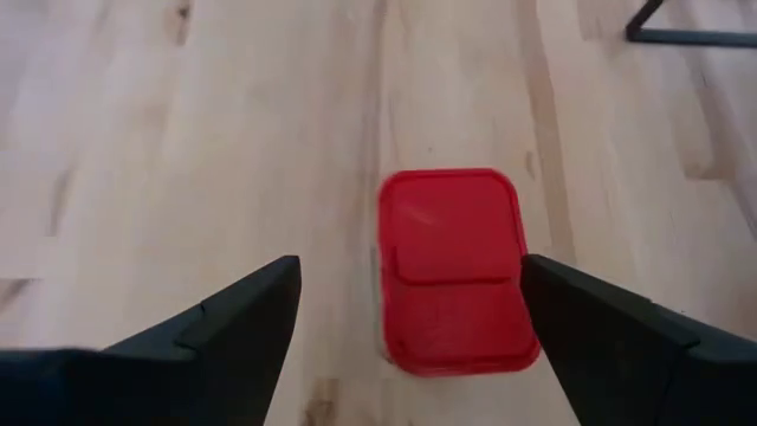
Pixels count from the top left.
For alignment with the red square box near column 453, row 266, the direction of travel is right.
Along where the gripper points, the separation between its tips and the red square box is 0.007 meters.
